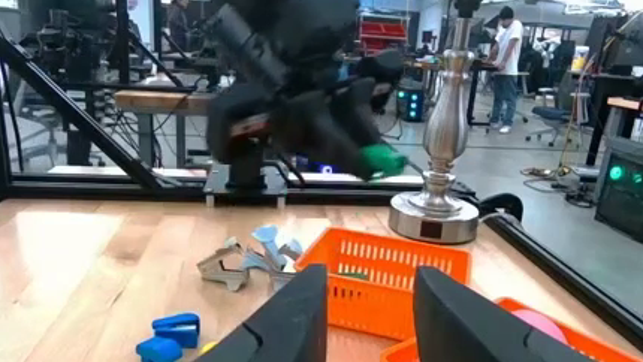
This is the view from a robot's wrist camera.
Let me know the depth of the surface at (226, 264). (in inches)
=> About 21.4 in.
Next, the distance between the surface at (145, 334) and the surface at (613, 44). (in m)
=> About 4.268 m.
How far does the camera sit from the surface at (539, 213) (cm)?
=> About 339.7 cm.
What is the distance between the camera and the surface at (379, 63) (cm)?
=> About 41.8 cm.
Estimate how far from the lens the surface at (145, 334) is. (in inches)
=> About 16.0 in.
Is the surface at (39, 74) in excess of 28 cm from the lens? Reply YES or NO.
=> YES.
